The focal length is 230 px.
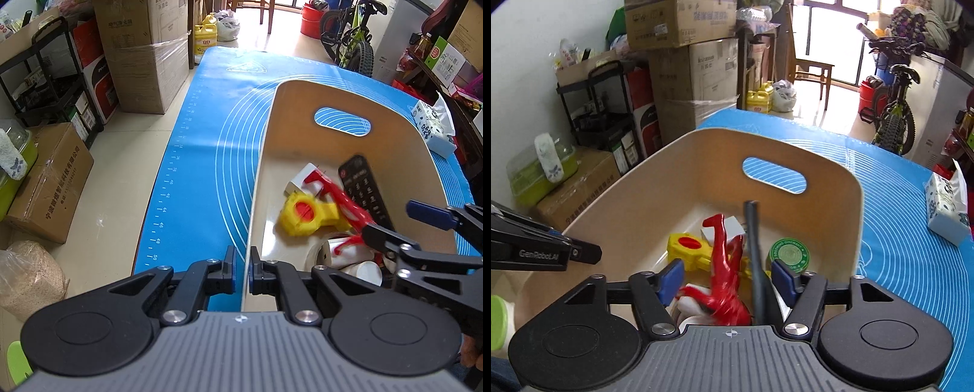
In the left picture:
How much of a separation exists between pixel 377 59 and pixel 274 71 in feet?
4.177

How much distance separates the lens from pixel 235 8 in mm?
1374

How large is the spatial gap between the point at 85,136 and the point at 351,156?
99.3 centimetres

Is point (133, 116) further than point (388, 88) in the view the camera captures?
Yes

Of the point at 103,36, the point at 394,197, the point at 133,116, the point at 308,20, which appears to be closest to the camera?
the point at 394,197

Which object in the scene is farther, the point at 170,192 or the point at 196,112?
the point at 196,112

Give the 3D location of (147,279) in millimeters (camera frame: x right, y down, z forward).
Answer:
(-39, 34, 82)

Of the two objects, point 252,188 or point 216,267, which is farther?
point 252,188

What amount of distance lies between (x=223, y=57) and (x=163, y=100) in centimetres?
56.9

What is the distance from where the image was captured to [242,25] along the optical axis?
1.660 metres

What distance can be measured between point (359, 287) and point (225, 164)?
25.2 cm

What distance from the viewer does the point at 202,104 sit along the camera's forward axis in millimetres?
358

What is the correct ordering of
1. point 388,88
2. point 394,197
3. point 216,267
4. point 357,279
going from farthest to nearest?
point 388,88 → point 394,197 → point 216,267 → point 357,279

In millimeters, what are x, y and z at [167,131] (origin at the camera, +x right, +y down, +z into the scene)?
(-324, -280, 917)

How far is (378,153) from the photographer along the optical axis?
0.276m

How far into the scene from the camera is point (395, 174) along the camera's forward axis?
0.257 meters

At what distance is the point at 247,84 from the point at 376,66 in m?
1.380

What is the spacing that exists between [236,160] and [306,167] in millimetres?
95

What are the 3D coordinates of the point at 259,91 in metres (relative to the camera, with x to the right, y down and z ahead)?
(0.032, -0.198, 0.390)

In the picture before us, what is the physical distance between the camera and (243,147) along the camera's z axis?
0.319 metres

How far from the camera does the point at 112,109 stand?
36.11 inches

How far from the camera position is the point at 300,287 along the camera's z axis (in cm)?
7.5

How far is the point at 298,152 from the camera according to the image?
0.990 feet
